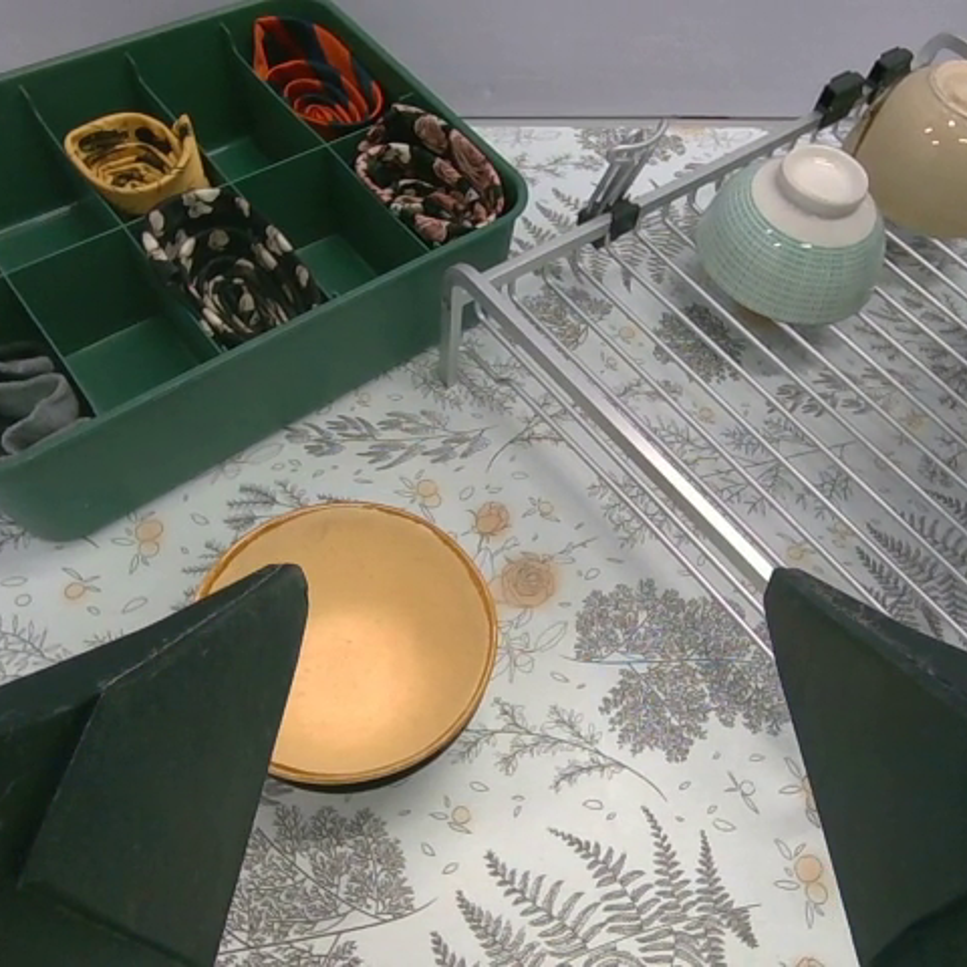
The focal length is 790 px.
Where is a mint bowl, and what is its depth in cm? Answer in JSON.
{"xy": [790, 232], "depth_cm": 42.3}
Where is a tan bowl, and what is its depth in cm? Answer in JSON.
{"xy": [345, 641], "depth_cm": 29.9}
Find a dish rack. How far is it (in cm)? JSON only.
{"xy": [881, 403], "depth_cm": 48.4}
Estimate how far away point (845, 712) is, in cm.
11.3
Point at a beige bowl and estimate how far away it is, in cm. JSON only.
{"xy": [941, 142], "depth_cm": 47.0}
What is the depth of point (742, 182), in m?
0.438
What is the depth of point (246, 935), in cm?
31.1
